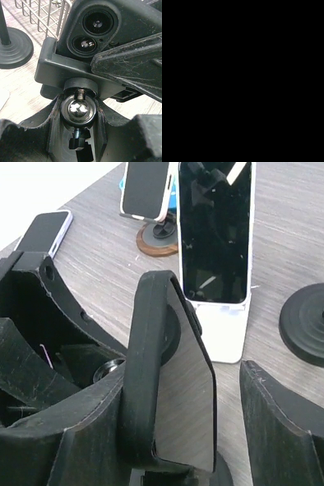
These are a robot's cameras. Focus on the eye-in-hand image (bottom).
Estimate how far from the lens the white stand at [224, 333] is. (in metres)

The depth is 0.382 m.

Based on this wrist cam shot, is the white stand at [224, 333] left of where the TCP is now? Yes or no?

No

